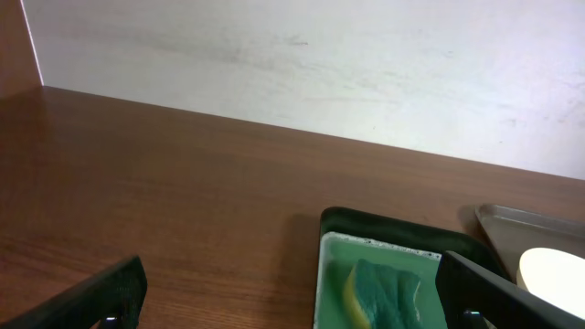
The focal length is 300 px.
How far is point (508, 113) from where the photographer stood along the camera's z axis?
1.911 ft

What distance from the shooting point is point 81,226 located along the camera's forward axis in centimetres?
30.2

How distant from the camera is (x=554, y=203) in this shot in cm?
53.4

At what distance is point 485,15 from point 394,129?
0.244 meters

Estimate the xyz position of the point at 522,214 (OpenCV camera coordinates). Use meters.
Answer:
(0.353, 0.077, 0.457)

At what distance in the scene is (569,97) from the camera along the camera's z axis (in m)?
0.562

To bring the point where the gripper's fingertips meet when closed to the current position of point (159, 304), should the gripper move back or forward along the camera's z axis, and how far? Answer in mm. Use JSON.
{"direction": "forward", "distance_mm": 151}

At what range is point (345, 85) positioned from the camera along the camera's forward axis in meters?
0.567

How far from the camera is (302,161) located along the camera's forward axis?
0.504 m

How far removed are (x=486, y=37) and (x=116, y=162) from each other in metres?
0.630

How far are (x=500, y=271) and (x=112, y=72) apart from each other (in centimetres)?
68.8

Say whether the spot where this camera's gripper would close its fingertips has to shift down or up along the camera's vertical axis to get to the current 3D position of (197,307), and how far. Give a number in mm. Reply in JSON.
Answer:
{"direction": "down", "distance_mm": 88}

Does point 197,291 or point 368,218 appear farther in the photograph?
point 368,218

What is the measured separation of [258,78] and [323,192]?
27.0 centimetres

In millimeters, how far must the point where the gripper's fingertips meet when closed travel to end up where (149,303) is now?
210

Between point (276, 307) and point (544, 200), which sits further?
point (544, 200)

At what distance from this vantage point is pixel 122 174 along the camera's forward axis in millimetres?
388

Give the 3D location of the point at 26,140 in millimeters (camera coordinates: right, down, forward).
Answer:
(-379, -34, 414)

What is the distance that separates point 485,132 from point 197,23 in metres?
0.598

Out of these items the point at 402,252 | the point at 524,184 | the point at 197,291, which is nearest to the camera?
the point at 197,291

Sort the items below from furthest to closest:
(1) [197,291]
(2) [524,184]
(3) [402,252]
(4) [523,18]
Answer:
1. (2) [524,184]
2. (4) [523,18]
3. (3) [402,252]
4. (1) [197,291]

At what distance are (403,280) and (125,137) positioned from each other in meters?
0.443

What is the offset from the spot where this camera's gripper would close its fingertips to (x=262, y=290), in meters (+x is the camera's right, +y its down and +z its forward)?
(-0.030, 0.083, 0.181)

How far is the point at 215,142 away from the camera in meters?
0.508

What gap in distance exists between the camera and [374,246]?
338 mm

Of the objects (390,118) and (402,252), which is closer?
(402,252)

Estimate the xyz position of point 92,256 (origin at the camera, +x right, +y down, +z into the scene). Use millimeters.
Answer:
(-189, 85, 274)
